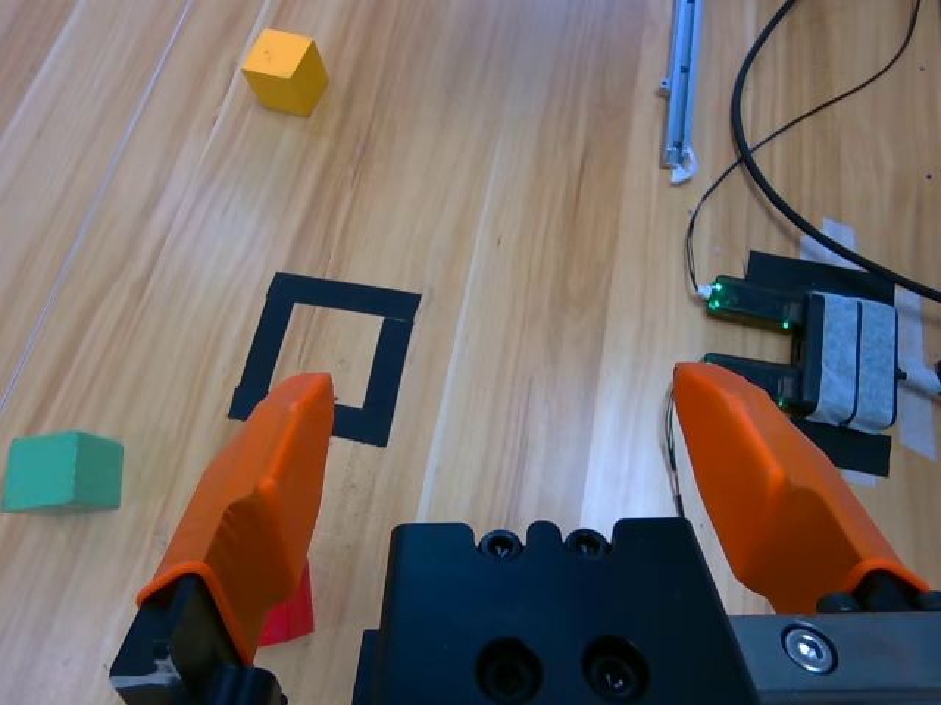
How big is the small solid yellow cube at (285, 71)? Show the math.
True size ≈ 5.8 cm
Opposite edges: (245, 63), (327, 81)
Size in pixels = √((327 - 245)² + (81 - 63)²) = 84 px
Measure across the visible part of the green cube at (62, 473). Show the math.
True size ≈ 4.3 cm
Opposite edges: (62, 432), (62, 511)
Size in pixels = 511 - 432 = 79 px
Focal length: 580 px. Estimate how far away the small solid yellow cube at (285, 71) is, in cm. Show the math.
Distance = focal length × true size / size in pixels = 580 × 5.8 / 84 = 40.0 cm
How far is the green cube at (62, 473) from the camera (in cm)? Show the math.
Distance = focal length × true size / size in pixels = 580 × 4.3 / 79 = 31.6 cm
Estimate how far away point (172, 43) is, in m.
0.47
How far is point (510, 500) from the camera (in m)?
0.33
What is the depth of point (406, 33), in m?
0.45
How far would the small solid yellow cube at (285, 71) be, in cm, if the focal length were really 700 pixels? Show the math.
Distance = focal length × true size / size in pixels = 700 × 5.8 / 84 = 48.3 cm
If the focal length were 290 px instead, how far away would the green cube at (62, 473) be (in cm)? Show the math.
Distance = focal length × true size / size in pixels = 290 × 4.3 / 79 = 15.8 cm
